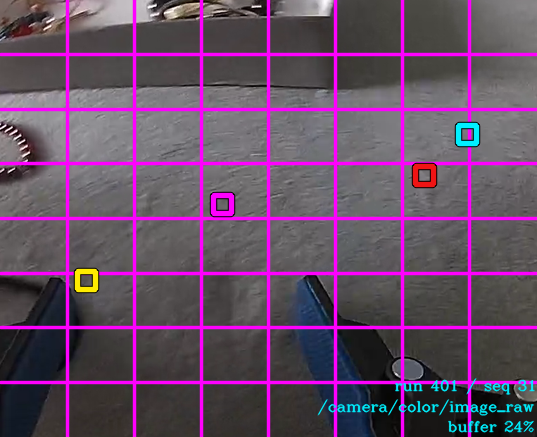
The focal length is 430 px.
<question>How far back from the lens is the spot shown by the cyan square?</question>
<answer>approx. 0.172m</answer>
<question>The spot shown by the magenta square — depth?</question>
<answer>approx. 0.157m</answer>
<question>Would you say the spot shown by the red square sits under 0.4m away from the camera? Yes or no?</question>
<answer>yes</answer>
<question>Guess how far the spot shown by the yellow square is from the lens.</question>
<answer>approx. 0.137m</answer>
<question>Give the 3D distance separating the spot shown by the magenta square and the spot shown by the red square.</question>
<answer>approx. 0.078m</answer>
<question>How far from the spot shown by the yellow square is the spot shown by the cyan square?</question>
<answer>approx. 0.163m</answer>
